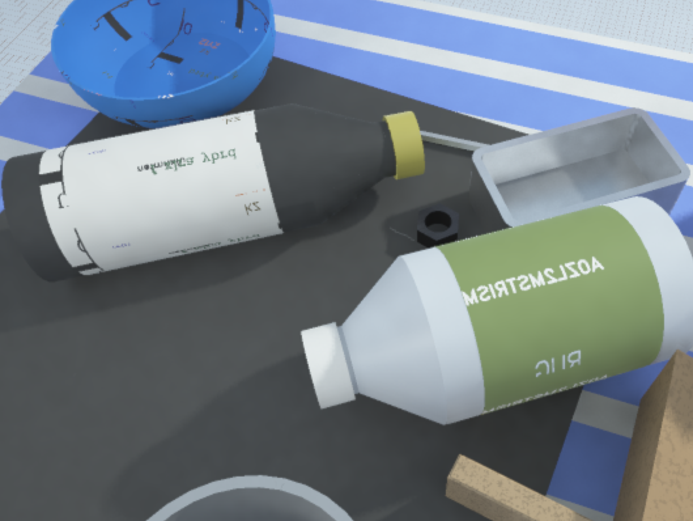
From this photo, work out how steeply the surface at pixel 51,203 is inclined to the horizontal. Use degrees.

around 33°

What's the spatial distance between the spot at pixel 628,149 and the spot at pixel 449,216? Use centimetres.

around 10 centimeters

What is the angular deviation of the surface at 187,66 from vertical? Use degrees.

around 90°

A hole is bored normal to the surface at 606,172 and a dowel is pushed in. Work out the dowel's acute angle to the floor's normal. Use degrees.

around 0°

